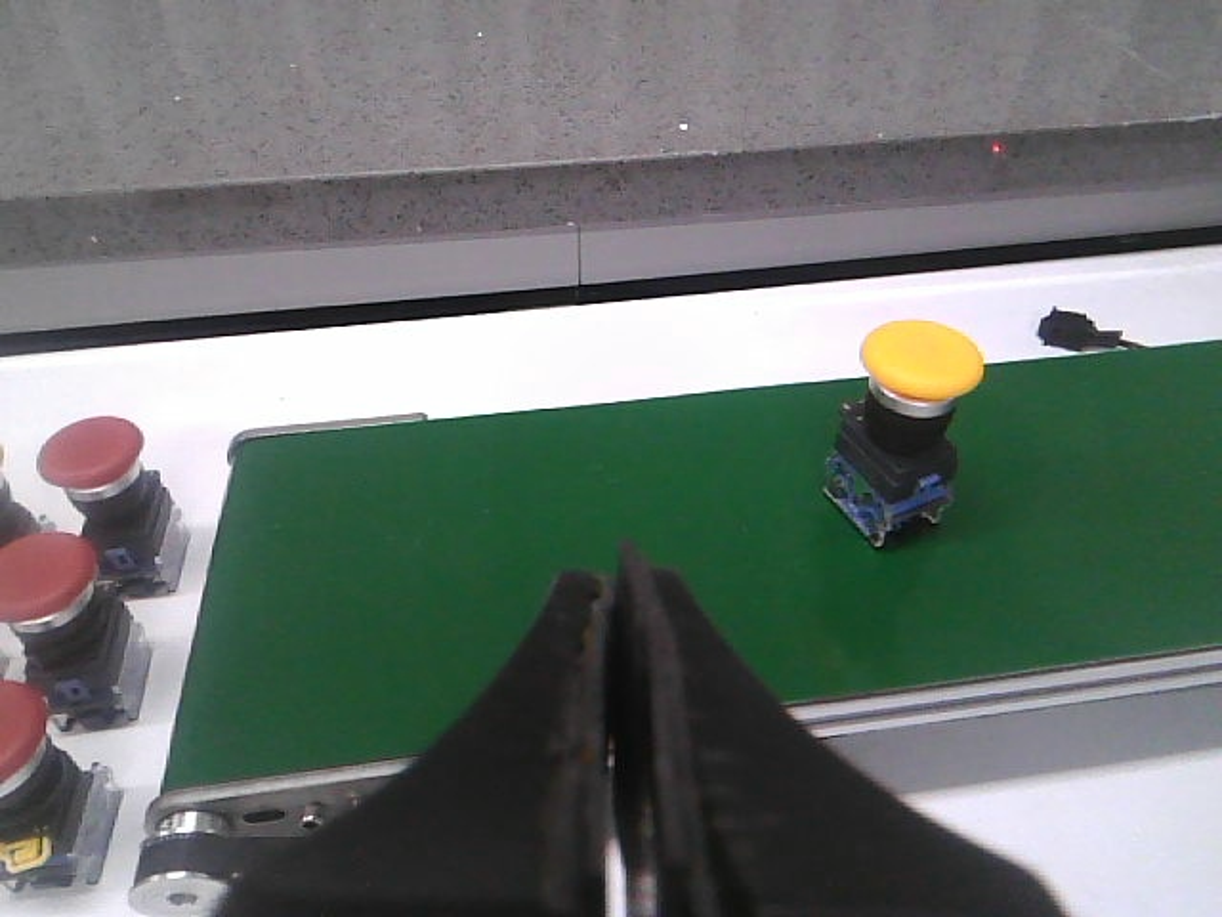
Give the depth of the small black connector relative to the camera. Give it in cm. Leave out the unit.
53.7
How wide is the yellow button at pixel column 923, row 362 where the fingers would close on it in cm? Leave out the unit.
3.7
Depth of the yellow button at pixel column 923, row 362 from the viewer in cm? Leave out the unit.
30.7
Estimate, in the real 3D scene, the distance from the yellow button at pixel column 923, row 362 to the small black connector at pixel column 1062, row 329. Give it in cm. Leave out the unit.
27.9
